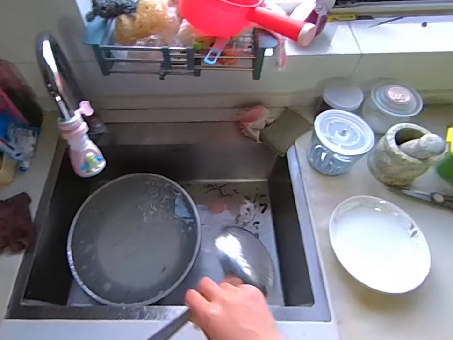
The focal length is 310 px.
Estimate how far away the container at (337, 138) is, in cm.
68.3
